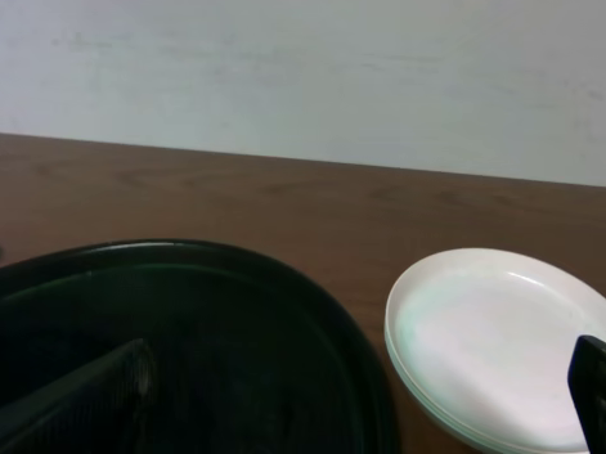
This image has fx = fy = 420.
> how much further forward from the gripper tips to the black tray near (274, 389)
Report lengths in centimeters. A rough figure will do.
~13 centimeters.
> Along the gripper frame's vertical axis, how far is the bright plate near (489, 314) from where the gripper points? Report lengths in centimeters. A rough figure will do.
14 centimeters down.
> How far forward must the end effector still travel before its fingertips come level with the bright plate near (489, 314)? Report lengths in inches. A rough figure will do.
~8 inches.
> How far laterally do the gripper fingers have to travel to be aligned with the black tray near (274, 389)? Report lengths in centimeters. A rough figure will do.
5 centimeters to the left.
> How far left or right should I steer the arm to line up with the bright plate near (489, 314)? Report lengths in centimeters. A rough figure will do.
11 centimeters to the right.
